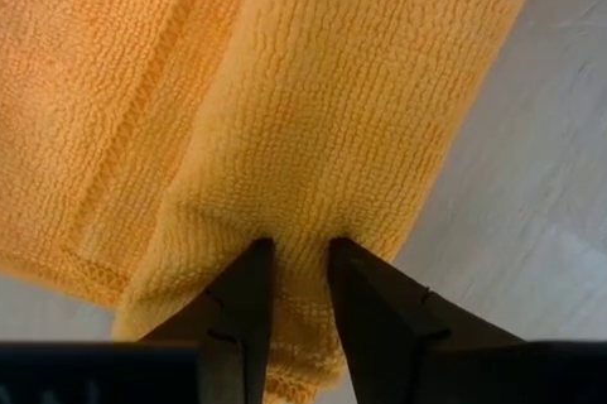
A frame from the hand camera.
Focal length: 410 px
Input: Which direction and how far sideways to align the fingertips with the towel at (177,107)?
[a] 0.032 meters left
[b] 0.032 meters right
Output: [a]
Input: up or down in the cam view to aim at the towel at (177,107)
[a] down
[b] up
Output: [b]
Input: The towel at (177,107): still ahead of the fingertips after they advance 0.03 meters in the direction they face?
[a] No
[b] Yes
Output: [a]
